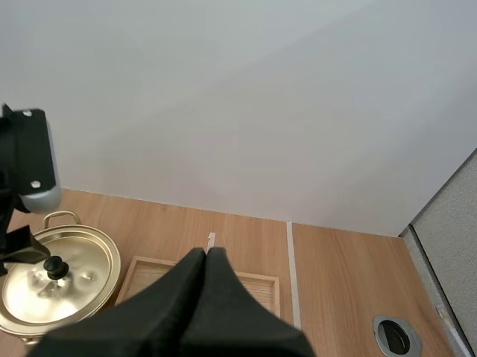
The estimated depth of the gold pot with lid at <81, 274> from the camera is 42 cm.
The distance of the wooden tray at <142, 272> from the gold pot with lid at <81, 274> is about 11 cm.
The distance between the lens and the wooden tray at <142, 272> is 50 cm.
